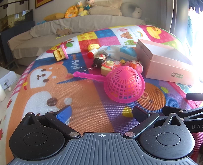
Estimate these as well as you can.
I want to know how far the yellow-pink toy at <60, 53> is from the tissue pack at <122, 51>. Measure in millimetres.
Answer: approx 197mm
I'd like the distance from the camera to the red cap at <90, 55>. Measure in millimetres.
Answer: 309mm or so.
Compared to the colourful play mat at <51, 81>, how much farther from the lens is the doll keychain at <99, 60> in millimetres?
Answer: Just about 34mm.
Would the toy corn at <93, 46> be more than 150mm from the camera in this shot? Yes or no?
Answer: Yes
